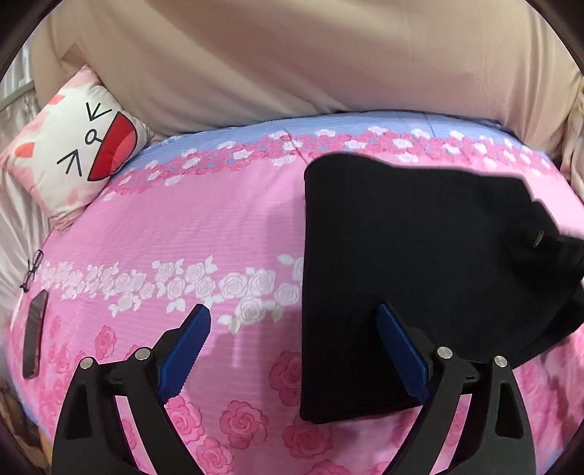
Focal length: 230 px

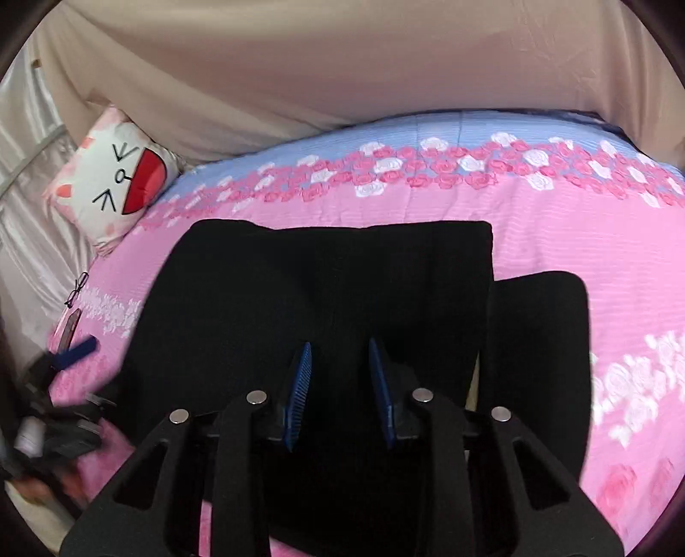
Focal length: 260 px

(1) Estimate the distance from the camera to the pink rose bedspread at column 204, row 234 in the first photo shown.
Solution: Maybe 25.2 centimetres.
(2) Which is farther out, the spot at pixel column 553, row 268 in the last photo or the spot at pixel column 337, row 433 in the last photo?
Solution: I'd go with the spot at pixel column 553, row 268 in the last photo.
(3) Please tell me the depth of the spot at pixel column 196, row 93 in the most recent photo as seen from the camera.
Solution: Estimated at 36.8 centimetres.
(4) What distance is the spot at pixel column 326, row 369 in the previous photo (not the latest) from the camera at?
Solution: Somewhere near 11.1 centimetres.
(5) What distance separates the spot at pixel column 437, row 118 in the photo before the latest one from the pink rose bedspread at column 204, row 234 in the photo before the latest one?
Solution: That's roughly 55.1 centimetres.
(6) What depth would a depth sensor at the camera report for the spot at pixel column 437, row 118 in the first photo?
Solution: Depth: 39.5 centimetres.
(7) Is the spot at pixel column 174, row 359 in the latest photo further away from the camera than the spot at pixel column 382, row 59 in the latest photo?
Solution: nope
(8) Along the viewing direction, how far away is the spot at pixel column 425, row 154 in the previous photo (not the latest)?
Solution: I'd say 32.0 centimetres.
